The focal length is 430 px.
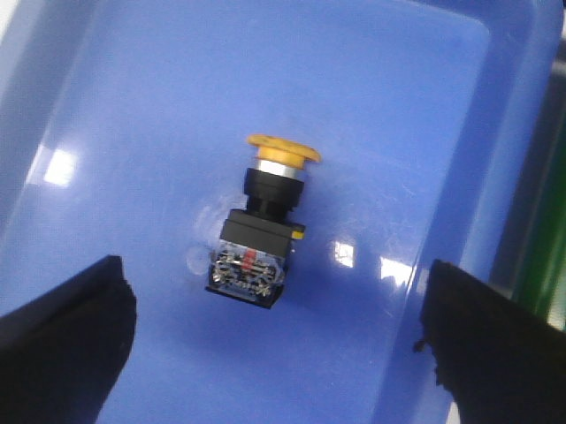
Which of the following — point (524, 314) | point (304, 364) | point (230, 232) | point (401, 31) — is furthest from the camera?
point (401, 31)

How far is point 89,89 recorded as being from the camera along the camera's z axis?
0.24 m

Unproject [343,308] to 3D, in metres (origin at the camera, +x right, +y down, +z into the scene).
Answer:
(0.030, 0.059, 0.221)

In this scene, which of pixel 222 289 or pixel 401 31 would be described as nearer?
pixel 222 289

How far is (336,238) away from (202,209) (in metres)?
0.07

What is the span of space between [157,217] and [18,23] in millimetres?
114

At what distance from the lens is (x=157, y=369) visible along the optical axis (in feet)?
0.73

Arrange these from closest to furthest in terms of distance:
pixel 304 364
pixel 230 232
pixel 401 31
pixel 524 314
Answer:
pixel 524 314, pixel 230 232, pixel 304 364, pixel 401 31

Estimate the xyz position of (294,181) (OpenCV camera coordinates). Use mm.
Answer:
(5, -5, 199)

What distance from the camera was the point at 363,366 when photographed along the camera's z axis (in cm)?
21.9

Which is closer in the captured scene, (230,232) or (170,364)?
(230,232)

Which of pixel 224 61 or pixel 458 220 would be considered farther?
pixel 224 61

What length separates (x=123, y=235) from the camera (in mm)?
229

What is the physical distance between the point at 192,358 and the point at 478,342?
172 mm

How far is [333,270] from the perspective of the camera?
223mm

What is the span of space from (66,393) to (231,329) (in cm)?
15.2

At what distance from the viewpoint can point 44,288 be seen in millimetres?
228

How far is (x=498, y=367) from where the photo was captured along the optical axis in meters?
0.08

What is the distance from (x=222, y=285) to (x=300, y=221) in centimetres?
5.6

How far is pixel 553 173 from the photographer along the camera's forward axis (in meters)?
0.18

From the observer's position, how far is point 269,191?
0.20m

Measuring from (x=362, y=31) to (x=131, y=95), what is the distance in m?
0.13

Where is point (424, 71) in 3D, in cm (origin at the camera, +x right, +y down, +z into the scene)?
(7.7, -6.6, 23.8)
